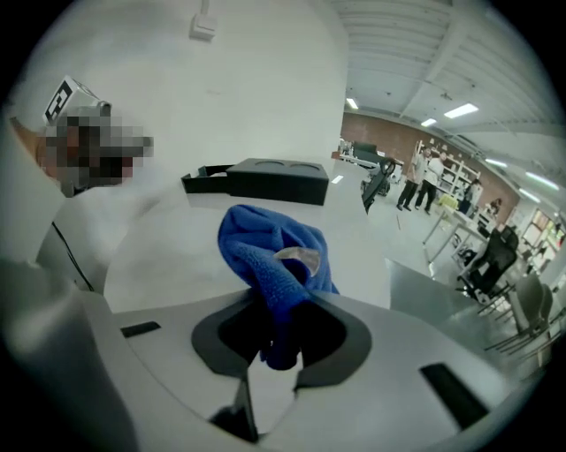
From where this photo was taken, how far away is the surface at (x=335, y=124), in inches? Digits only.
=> 55.2
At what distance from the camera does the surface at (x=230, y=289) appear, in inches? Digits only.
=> 5.9
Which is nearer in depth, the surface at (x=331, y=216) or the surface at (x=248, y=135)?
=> surface at (x=331, y=216)
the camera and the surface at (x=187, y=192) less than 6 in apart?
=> No.
